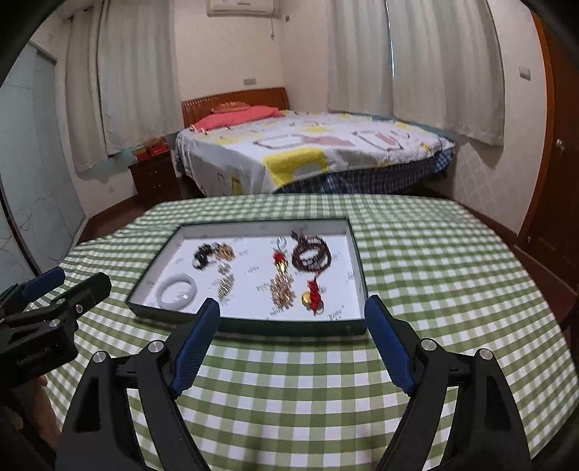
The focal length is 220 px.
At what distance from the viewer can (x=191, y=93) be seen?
192.7cm

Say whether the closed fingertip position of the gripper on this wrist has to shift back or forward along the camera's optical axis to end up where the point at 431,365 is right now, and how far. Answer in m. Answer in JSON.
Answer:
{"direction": "back", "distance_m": 0.070}

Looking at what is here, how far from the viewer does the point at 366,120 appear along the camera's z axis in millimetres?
1547

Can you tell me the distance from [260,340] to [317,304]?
0.083 metres

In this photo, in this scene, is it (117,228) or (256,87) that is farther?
(256,87)

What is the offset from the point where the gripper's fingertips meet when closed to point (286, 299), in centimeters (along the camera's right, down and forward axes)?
(-0.9, 3.8, 15.8)

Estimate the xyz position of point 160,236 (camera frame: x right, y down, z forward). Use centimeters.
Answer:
(-30.7, -1.6, 45.3)

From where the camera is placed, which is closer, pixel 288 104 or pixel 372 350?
pixel 372 350

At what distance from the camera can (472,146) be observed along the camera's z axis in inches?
41.98

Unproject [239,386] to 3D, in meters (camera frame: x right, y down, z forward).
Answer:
(-0.056, 0.150, 0.193)

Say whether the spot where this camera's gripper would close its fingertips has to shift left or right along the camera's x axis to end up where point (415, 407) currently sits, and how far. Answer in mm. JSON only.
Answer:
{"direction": "right", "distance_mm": 35}

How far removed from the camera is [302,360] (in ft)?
0.709

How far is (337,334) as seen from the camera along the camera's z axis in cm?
23.3

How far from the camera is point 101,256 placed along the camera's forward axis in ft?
1.321

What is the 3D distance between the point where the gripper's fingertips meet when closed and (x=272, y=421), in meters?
0.138

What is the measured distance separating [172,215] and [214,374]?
504 millimetres

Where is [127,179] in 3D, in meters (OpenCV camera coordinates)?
(-1.861, -0.718, 1.918)

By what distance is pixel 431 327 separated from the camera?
223 mm

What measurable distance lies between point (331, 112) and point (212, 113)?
1289mm

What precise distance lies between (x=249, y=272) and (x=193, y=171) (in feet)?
5.115

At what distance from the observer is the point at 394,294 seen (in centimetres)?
27.6

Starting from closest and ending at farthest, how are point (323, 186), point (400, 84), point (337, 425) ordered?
point (337, 425), point (323, 186), point (400, 84)

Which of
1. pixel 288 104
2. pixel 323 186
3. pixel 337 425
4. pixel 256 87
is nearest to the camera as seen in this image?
pixel 337 425

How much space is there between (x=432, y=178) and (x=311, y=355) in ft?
5.762

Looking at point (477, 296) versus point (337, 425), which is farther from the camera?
point (477, 296)

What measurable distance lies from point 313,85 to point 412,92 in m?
1.302

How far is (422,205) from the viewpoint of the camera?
50.2 centimetres
